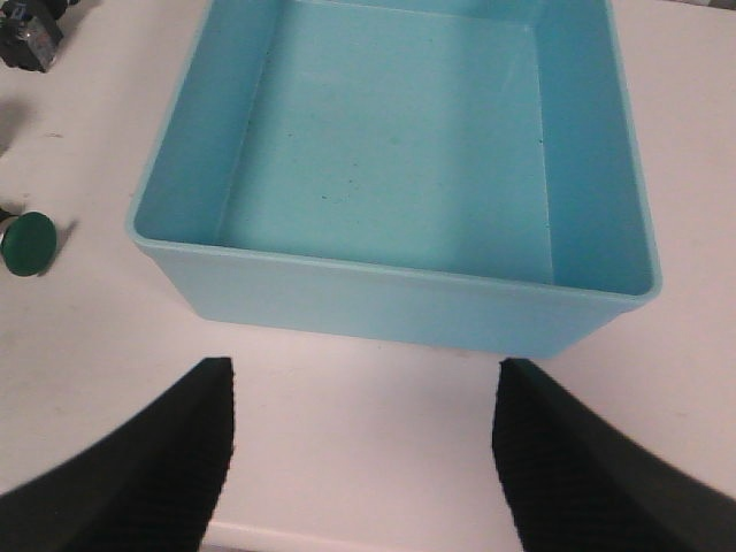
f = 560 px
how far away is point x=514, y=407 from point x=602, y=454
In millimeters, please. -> 26 mm
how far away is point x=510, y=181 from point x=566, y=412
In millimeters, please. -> 316 mm
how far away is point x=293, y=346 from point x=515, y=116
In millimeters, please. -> 238 mm
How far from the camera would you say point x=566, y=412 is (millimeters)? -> 91 mm
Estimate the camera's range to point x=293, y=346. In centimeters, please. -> 33 cm
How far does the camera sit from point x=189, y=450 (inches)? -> 4 in
